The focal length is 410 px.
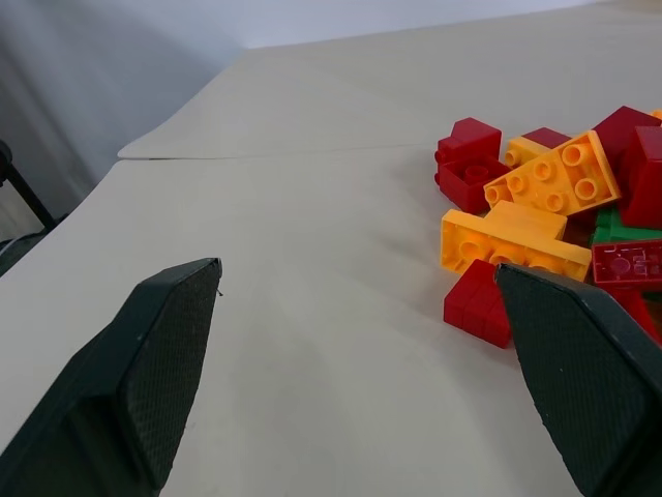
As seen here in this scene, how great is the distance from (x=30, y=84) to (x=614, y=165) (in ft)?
3.34

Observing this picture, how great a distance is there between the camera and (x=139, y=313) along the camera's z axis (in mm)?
68

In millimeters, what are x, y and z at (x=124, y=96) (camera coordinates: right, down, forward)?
(-423, -315, 829)

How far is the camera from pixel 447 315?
0.18 m

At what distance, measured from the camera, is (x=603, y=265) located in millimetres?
151

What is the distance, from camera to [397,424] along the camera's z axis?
142 millimetres

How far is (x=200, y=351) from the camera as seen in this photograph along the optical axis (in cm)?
8.7

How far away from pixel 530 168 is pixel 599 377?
14.9cm

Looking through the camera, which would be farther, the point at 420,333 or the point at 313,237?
the point at 313,237

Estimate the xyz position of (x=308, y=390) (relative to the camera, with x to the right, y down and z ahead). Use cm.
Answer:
(-0.8, 5.4, 15.6)

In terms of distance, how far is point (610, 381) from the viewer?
0.06 meters

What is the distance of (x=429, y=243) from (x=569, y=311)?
5.75 inches

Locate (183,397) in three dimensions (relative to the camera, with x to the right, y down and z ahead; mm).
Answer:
(-28, 28, 76)

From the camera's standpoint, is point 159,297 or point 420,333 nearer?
point 159,297

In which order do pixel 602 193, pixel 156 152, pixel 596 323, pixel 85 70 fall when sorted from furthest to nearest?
pixel 85 70 > pixel 156 152 > pixel 602 193 > pixel 596 323

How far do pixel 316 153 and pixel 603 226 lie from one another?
0.737ft

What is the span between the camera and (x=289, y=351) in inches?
6.74

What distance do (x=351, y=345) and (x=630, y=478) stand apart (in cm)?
11.6

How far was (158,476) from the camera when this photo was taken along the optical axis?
0.07 m

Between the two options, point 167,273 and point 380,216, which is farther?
point 380,216

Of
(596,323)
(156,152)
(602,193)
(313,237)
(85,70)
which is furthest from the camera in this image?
(85,70)

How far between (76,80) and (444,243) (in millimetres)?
911

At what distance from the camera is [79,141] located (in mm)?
872
